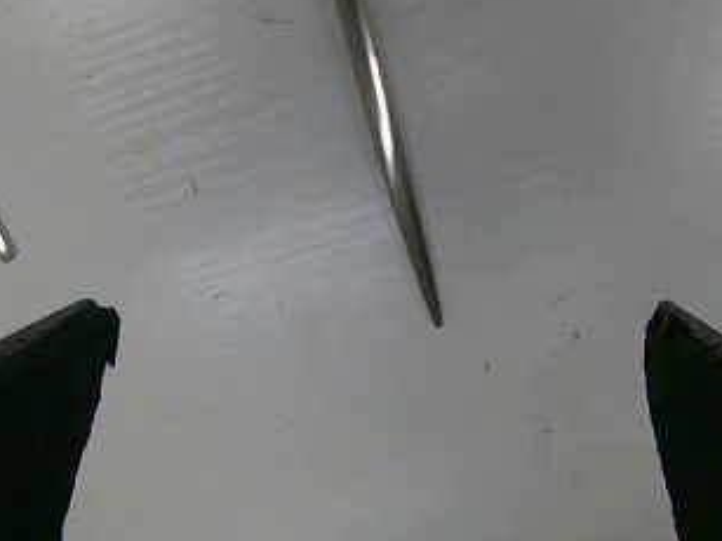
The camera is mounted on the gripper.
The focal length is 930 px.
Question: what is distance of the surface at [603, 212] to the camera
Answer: around 29.1 centimeters

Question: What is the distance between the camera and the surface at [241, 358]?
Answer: around 30.8 centimeters

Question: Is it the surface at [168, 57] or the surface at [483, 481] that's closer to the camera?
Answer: the surface at [168, 57]

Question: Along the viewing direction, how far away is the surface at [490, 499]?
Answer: around 34.1 centimeters

